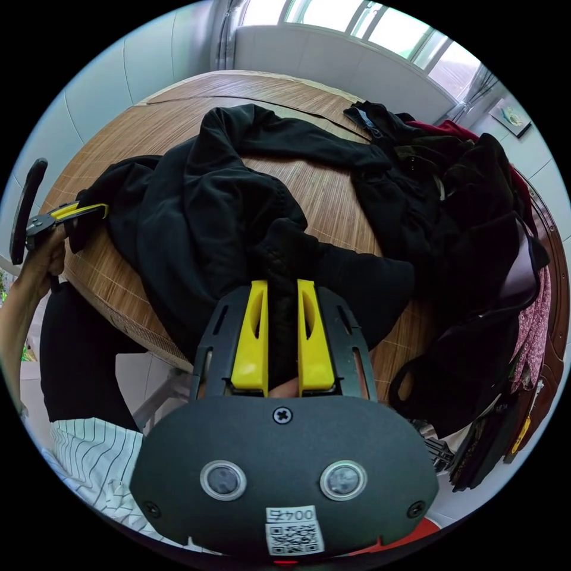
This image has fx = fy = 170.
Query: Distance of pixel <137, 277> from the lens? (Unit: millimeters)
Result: around 185 mm
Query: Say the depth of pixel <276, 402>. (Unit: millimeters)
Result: around 49 mm
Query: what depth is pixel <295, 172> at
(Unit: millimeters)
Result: around 282 mm
